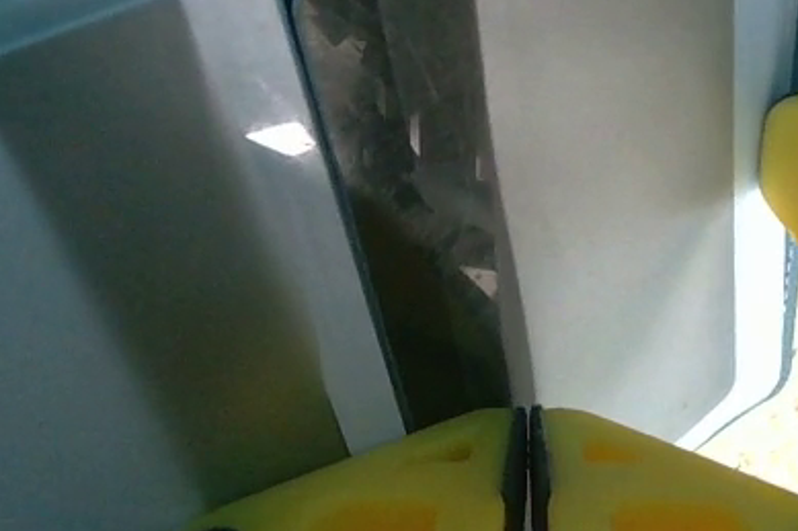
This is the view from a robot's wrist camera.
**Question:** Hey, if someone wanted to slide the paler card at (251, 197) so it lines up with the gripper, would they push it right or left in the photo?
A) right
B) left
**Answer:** A)

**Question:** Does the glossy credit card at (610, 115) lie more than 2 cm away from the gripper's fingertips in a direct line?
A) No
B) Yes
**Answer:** B)

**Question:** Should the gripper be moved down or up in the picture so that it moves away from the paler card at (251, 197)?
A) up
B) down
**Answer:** B)

